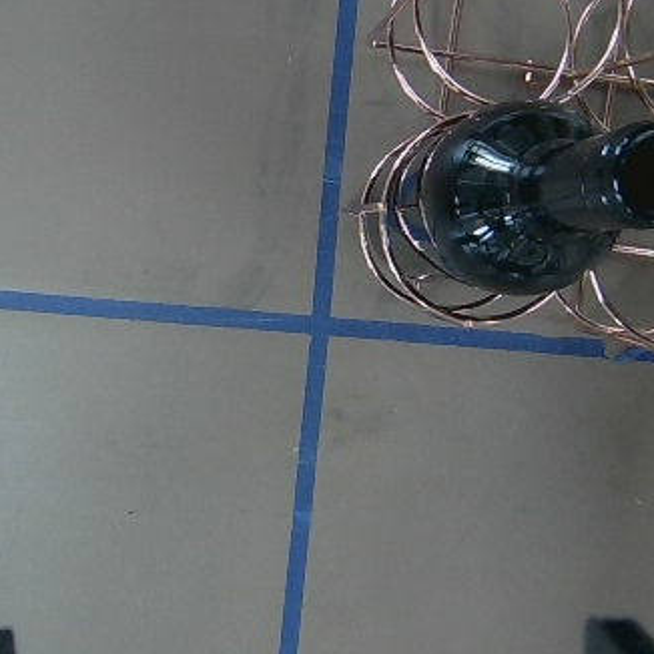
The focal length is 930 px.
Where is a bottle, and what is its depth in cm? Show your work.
Pixel: (526, 195)
Edges: (505, 105), (600, 258)
Size in pixels = √((600 - 505)² + (258 - 105)²) = 180 px
Real size ≈ 6.4 cm
Distance = focal length × real size / size in pixels = 930 × 6.4 / 180 = 33.1 cm
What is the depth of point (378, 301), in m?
0.499
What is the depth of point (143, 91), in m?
0.491
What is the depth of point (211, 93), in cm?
49.2
